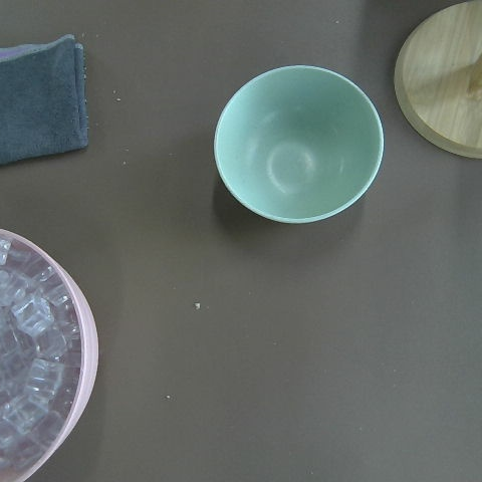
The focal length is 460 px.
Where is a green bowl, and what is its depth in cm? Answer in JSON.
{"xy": [297, 142], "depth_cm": 41.8}
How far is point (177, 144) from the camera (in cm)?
44.9
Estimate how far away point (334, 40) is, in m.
0.448
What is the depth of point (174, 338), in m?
0.412
